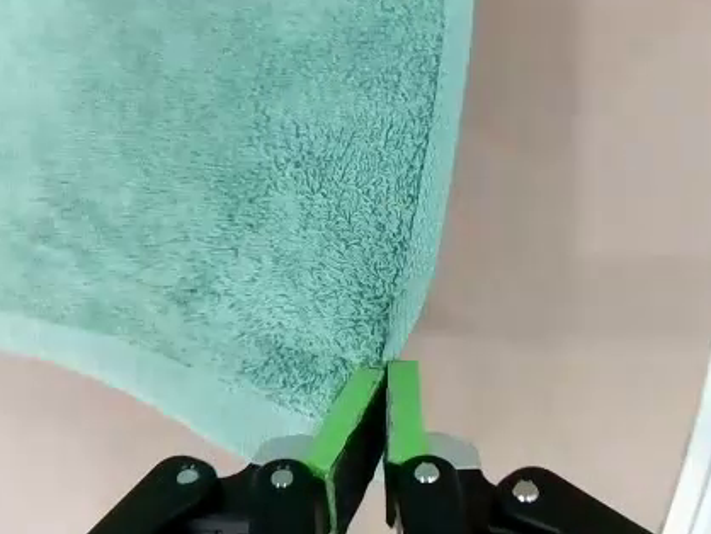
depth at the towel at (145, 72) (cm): 19.7
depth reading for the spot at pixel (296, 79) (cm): 18.7
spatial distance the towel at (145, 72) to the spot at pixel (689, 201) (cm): 20.4
